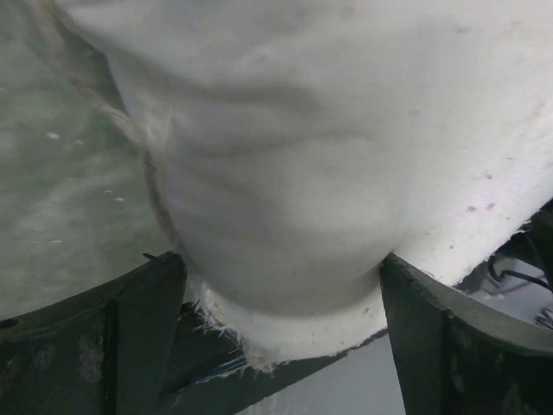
depth reading for the spot at [130, 229] (inches) ... 8.5
dist the spot at [238, 396] to the spot at [130, 229] (inches) ... 7.2
the spot at [238, 396] depth estimate (inches) ... 12.3
the spot at [501, 91] camera distance (inches) ... 4.6
